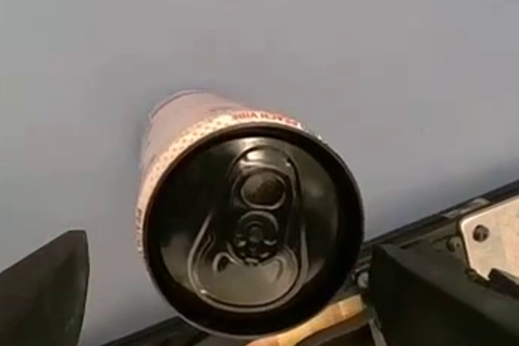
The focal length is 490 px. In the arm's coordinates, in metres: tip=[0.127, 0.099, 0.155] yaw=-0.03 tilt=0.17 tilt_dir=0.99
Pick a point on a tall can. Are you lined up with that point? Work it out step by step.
Tall can: at (247, 202)
Spot straight below the gripper: (238, 248)
Gap right in the image ≈ 0.002 m
Gap up in the image ≈ 0.012 m
Image right, in the arm's axes = (cos(yaw), sin(yaw)) = (cos(-0.03), sin(-0.03)) = (1.000, -0.030)
Image up, in the arm's axes = (-sin(yaw), cos(yaw)) = (0.030, 1.000)
Move = gap right × image right + gap up × image up = 0.002 × (1.000, -0.030) + 0.012 × (0.030, 1.000) = (0.002, 0.012) m
Target = tip + move = (0.127, 0.099) + (0.002, 0.012) = (0.129, 0.111) m
Length of the move = √(0.002² + 0.012²) = 0.012 m
Lined up (within 0.02 m)? 0.012 < 0.02, so yes
